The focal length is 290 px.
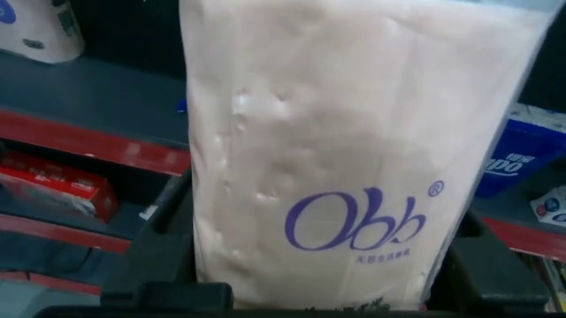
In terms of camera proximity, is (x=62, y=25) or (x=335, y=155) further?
(x=62, y=25)

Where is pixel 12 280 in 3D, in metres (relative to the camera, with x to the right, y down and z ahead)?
(-0.957, 0.431, 1.009)

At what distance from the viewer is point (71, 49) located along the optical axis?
44.7 cm

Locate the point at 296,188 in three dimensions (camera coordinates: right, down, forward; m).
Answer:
(0.003, 0.006, 0.062)

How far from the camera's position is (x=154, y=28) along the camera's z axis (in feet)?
1.550

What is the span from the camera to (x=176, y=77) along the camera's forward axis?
0.479 m

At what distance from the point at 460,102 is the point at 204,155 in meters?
0.055

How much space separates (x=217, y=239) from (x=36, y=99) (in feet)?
1.554

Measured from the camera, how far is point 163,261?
0.231 ft

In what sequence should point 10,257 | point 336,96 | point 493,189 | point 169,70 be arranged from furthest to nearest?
1. point 10,257
2. point 169,70
3. point 493,189
4. point 336,96

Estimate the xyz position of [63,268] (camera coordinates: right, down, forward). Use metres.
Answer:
(-0.759, 0.378, 0.980)

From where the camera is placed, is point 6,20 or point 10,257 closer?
point 6,20

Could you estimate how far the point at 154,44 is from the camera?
493 mm

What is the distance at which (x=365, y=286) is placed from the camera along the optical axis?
0.073 meters

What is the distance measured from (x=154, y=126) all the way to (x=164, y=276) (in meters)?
0.378

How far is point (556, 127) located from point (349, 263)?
1.248ft

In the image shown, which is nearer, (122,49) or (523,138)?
(523,138)

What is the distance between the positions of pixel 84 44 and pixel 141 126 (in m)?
0.213

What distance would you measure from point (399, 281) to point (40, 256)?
130.4 cm

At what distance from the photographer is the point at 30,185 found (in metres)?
0.643

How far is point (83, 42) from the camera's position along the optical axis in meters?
0.472

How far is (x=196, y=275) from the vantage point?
0.078 metres

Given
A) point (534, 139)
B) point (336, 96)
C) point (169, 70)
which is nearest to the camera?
point (336, 96)
